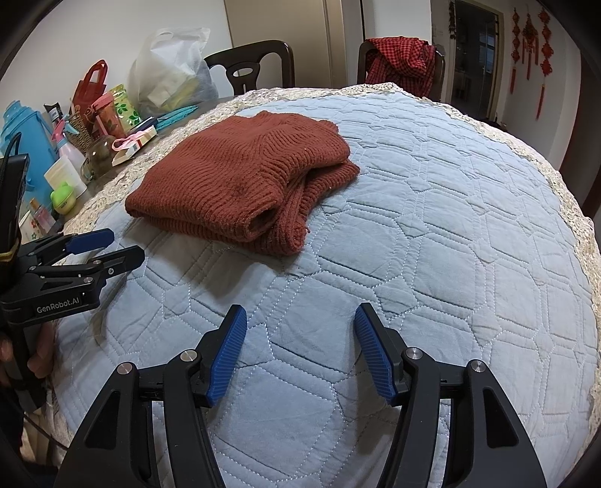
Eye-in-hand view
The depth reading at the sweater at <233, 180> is 0.144 m.
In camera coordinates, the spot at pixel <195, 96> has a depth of 0.607 m.
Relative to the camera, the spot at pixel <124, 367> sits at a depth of 0.061 m.
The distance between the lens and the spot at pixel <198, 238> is 0.165 m.
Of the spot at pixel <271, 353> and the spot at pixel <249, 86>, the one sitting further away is the spot at pixel <249, 86>.
